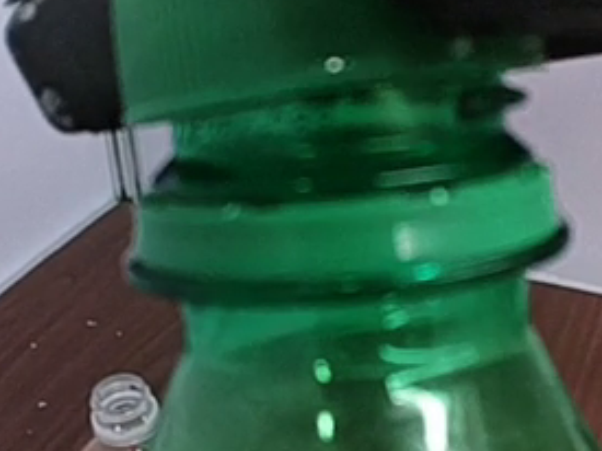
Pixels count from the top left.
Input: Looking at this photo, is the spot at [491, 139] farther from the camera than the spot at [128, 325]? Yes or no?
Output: No.
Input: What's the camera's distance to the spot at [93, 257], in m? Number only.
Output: 0.783
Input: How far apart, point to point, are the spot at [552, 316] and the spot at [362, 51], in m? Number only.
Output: 0.641
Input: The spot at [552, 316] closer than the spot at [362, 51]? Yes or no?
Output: No.
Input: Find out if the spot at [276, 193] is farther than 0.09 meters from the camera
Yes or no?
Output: No.
